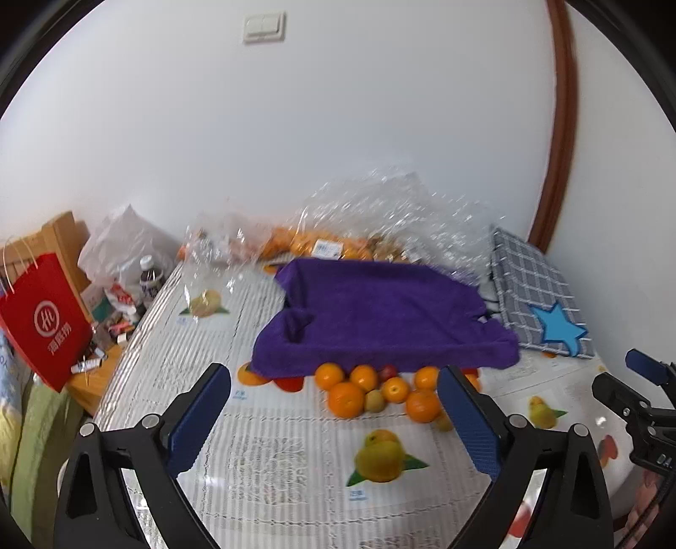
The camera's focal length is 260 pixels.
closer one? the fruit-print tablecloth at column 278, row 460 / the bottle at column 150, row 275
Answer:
The fruit-print tablecloth.
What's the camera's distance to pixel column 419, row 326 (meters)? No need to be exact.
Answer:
0.39 meters.
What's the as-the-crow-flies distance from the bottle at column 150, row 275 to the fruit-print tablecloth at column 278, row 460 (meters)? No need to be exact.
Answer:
0.45 meters.
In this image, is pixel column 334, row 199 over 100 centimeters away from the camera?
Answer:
No.
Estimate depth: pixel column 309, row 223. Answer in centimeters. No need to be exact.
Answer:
53 centimeters.
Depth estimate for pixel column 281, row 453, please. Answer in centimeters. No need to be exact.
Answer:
23 centimeters.
